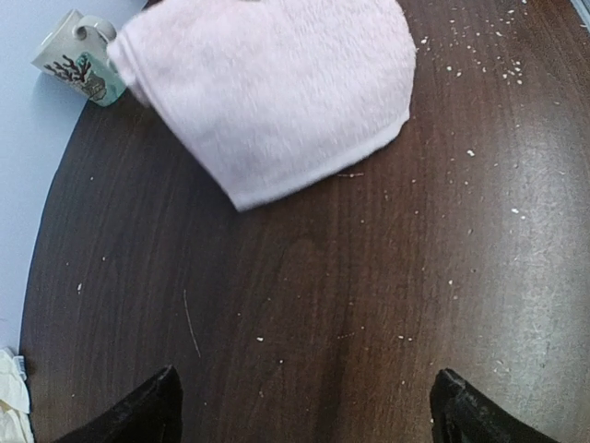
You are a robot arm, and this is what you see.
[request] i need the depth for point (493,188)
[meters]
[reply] 0.180 m.
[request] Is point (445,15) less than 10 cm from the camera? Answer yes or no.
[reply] No.
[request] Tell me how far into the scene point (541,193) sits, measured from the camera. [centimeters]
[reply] 16.7 cm.
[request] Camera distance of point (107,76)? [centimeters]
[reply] 32.8 cm.
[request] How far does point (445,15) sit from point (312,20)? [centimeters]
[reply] 17.3 cm.
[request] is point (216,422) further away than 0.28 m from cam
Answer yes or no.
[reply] No.
